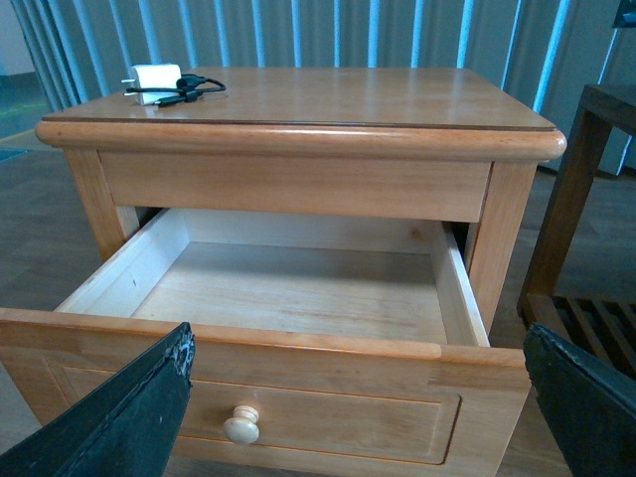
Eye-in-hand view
You point straight at the round pale knob at pixel 241,425 after moving 6.0 centimetres left and 16.9 centimetres down.
Looking down the gripper's axis, the fingertips are behind the drawer at pixel 298,288 by 30.1 centimetres.
Ignoring sideways offset, the round pale knob at pixel 241,425 is ahead of the fingertips along the gripper's pointing direction by 9.2 centimetres.
Taken left-right from the claw, the drawer at pixel 298,288 is located 3.3 centimetres left.
